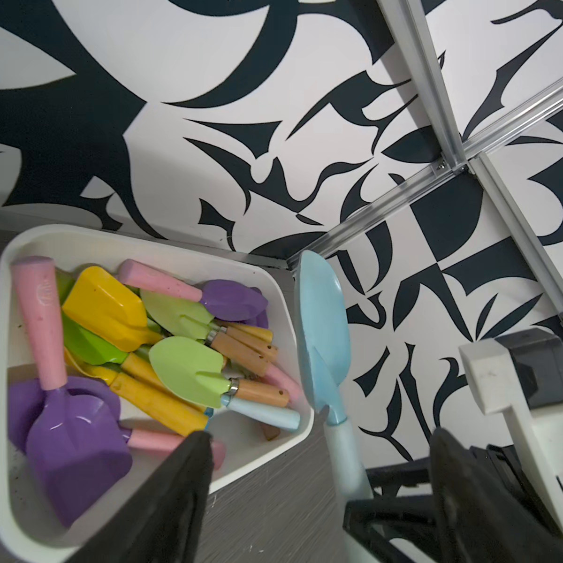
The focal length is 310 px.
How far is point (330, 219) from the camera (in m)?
0.69
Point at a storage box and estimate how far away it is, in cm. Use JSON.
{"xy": [95, 249], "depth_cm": 32.1}
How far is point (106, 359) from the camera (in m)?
0.30
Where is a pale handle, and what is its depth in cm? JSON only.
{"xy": [277, 417], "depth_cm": 42.5}
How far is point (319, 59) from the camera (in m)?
0.34
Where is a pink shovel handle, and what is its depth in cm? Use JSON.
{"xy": [30, 270], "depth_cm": 23.8}
